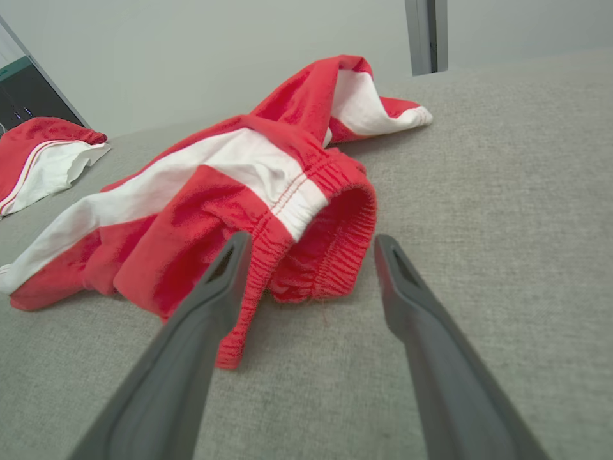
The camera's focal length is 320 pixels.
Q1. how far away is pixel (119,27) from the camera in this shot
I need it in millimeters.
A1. Somewhere near 688 millimeters.

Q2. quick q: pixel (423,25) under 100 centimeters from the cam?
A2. yes

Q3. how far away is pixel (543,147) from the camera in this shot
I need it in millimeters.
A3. Roughly 174 millimeters from the viewpoint.

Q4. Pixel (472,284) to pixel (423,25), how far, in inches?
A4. I get 21.4 inches.

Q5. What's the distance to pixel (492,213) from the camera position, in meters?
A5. It's 0.154 meters away.

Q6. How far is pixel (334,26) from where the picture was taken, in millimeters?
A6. It's 551 millimeters away.

